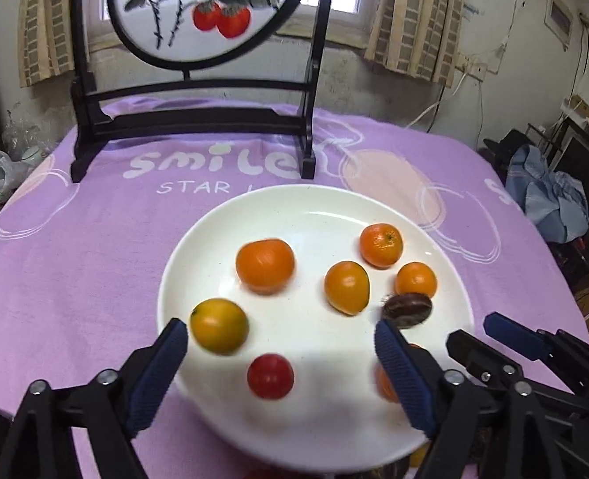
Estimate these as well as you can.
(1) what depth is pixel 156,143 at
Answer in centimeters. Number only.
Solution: 36.2
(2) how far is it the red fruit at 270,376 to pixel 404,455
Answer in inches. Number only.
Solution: 3.9
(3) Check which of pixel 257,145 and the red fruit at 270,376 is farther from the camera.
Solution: pixel 257,145
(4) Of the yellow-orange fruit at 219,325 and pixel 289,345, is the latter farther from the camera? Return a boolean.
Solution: true
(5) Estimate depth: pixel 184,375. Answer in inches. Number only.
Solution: 5.5
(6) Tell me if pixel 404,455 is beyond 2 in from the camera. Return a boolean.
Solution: true
